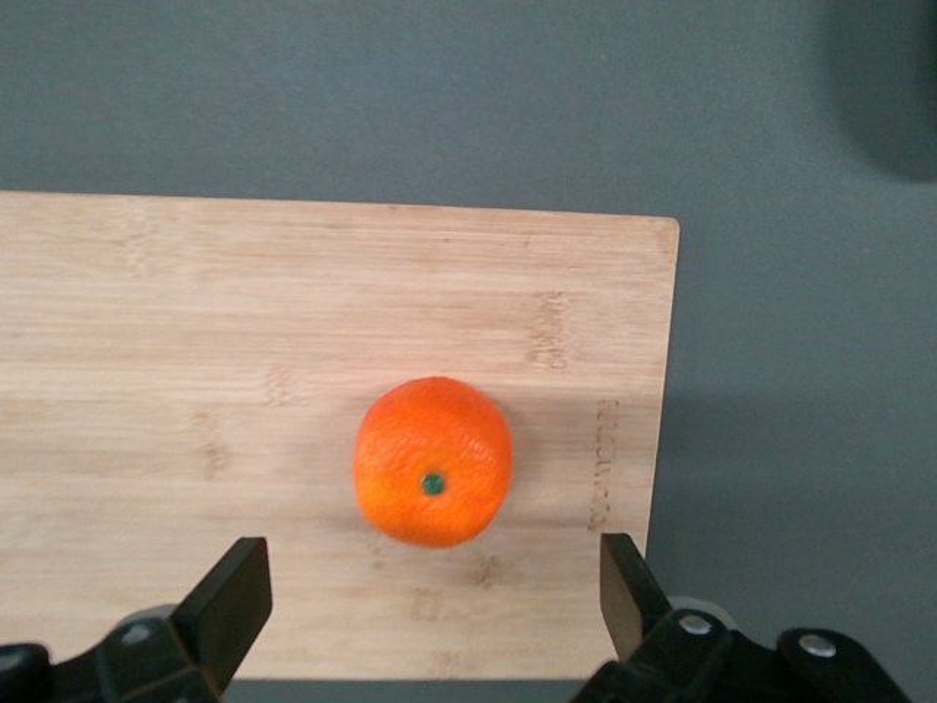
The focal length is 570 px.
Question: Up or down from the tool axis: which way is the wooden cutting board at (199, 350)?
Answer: up

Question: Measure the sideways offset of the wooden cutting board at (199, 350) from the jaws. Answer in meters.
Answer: left by 0.114

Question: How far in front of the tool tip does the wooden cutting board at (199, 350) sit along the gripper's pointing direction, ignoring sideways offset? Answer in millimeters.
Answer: 98

